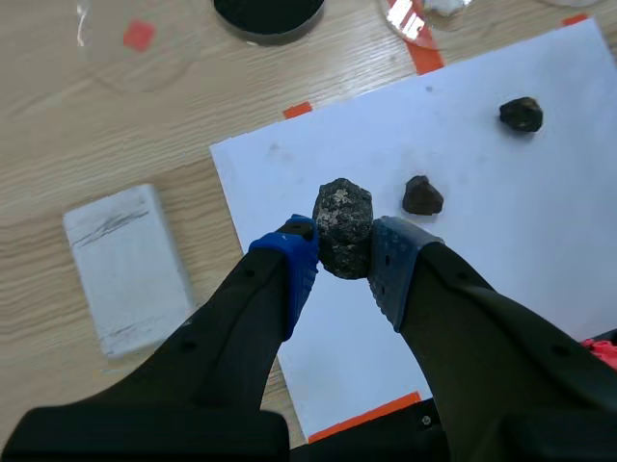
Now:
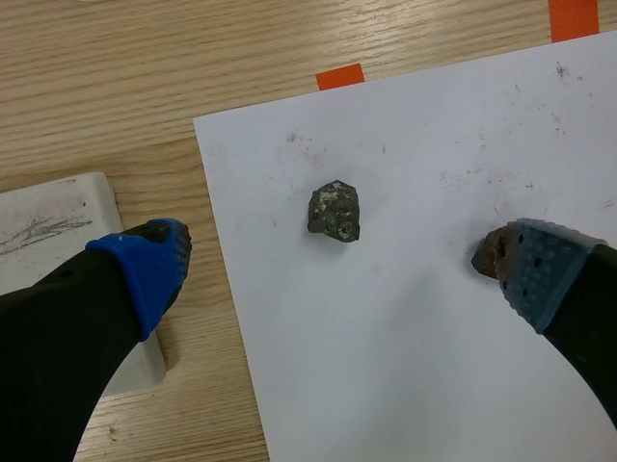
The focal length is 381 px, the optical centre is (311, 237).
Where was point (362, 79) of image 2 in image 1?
[310, 109]
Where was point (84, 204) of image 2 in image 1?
[143, 202]
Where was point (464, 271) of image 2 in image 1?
[399, 217]
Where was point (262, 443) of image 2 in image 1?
[278, 370]
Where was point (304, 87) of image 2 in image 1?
[274, 118]
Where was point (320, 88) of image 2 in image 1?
[286, 118]
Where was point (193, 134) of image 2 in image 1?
[209, 155]
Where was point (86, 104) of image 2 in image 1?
[140, 147]
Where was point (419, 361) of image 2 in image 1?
hidden
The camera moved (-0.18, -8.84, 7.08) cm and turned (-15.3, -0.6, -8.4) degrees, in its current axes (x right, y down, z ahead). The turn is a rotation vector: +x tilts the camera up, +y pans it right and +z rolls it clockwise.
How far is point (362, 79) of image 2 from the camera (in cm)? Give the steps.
In image 1: (310, 109)
Lens distortion: small
With the camera's turn undone = (310, 109) rotated by (15.3, 0.6, 8.4) degrees = (344, -17)
Parallax in y = -17 − 79 = -96 px
Pixels from centre = -17 − 237 = -254 px
Depth = (focal length × move down − pixels from centre × move ahead) / parallax = (381 × (-8.84) − (-254) × 7.08) / (-96) = (-3368.04 − (-1798.32)) / (-96) = -1569.72 / (-96) = 16.4 cm
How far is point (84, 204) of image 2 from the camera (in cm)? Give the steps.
In image 1: (143, 202)
Lens distortion: small
With the camera's turn undone = (143, 202) rotated by (15.3, 0.6, 8.4) degrees = (151, 69)
Parallax in y = 69 − 204 = -135 px
Pixels from centre = 69 − 237 = -168 px
Depth = (focal length × move down − pixels from centre × move ahead) / parallax = (381 × (-8.84) − (-168) × 7.08) / (-135) = (-3368.04 − (-1189.44)) / (-135) = -2178.6 / (-135) = 16.1 cm
